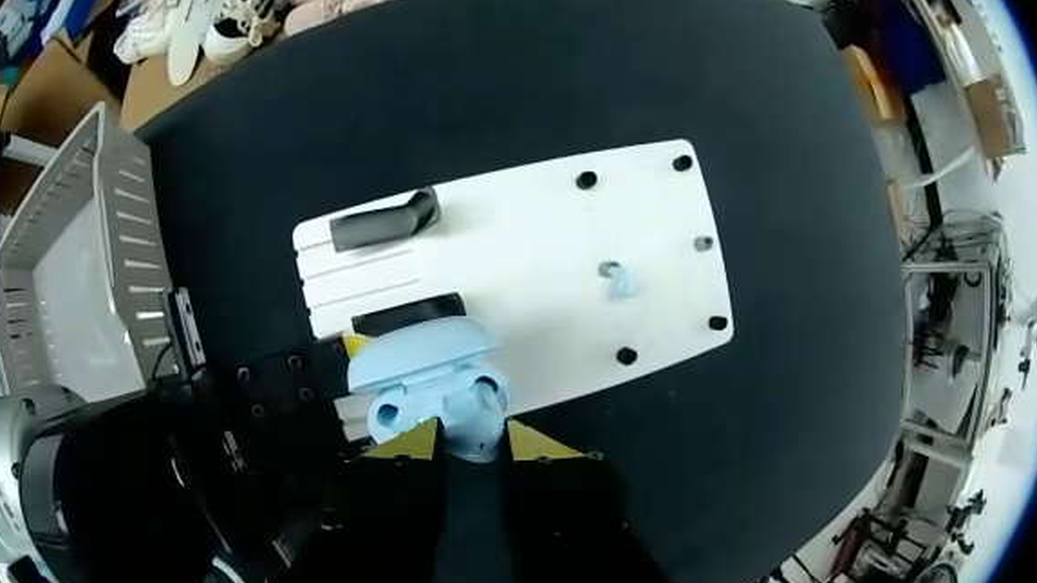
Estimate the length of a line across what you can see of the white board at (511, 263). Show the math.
Actual size ≈ 15.8 cm
Edges: (493, 174), (542, 407)
Apparent size = √((542 − 493)² + (407 − 174)²) = 238 px
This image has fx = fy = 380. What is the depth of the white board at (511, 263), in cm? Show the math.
Depth = focal length × actual size / apparent size = 380 × 15.8 / 238 = 25.2 cm
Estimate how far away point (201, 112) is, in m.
0.25
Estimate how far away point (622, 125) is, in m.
0.25
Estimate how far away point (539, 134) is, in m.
0.25
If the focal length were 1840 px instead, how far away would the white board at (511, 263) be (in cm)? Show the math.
Depth = focal length × actual size / apparent size = 1840 × 15.8 / 238 = 122.2 cm
